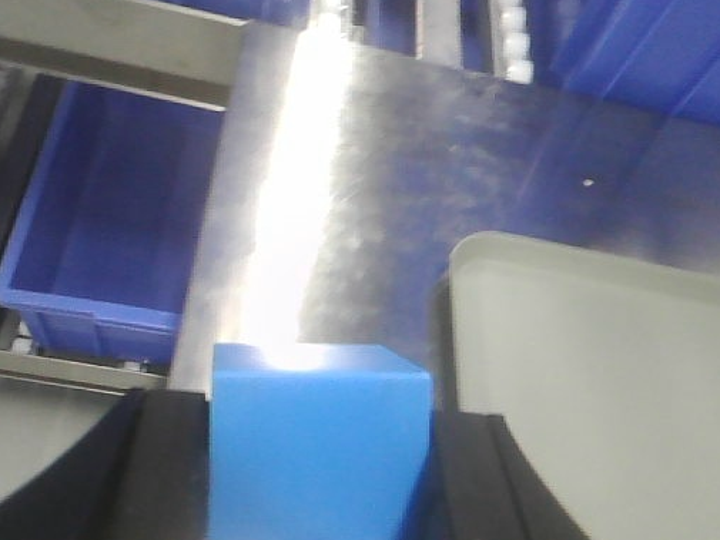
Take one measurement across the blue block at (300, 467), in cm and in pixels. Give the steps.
Real size ≈ 3.2 cm
Edges: (211, 465), (421, 471)
Size in the image = √((421 - 211)² + (471 - 465)²) = 210 px
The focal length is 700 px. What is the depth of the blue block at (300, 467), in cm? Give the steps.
Depth = focal length × real size / size in the image = 700 × 3.2 / 210 = 10.7 cm
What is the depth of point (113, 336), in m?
0.835
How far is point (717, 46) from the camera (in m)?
0.504
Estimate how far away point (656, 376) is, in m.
0.378
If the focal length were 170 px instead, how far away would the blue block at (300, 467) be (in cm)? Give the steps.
Depth = focal length × real size / size in the image = 170 × 3.2 / 210 = 2.6 cm
